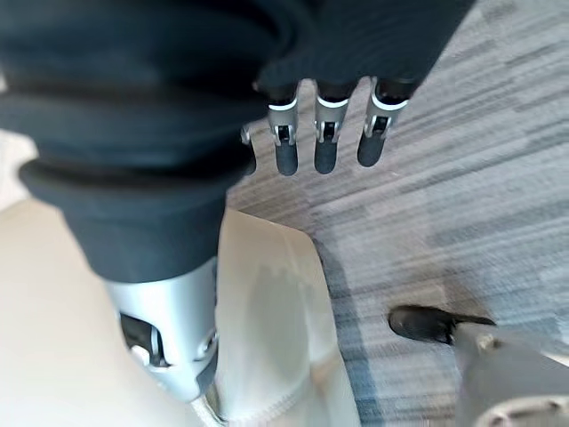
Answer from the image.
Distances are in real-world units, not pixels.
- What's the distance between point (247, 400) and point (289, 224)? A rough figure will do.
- 456 mm
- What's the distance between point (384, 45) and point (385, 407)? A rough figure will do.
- 700 mm
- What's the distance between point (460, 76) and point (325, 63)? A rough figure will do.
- 693 mm
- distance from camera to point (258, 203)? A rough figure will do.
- 714 mm
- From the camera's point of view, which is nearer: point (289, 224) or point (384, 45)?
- point (384, 45)
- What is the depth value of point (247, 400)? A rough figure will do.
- 264 mm
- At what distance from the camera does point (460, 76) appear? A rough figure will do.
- 575 mm
